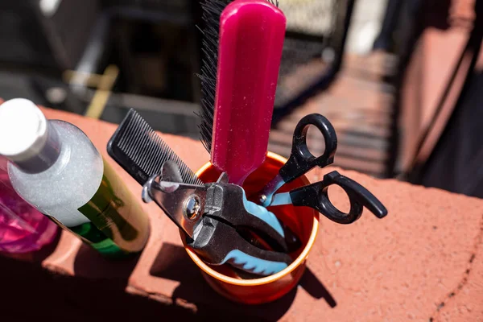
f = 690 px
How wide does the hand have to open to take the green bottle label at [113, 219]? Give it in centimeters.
5.9 cm, roughly.
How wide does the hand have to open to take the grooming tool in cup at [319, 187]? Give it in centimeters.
7.2 cm, roughly.
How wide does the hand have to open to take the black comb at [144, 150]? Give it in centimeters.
2.9 cm, roughly.
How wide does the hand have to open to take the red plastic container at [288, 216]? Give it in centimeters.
9.4 cm, roughly.
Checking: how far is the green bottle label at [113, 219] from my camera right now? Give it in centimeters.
It's roughly 48.5 cm from the lens.
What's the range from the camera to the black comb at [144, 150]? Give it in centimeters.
I'd estimate 41.7 cm.
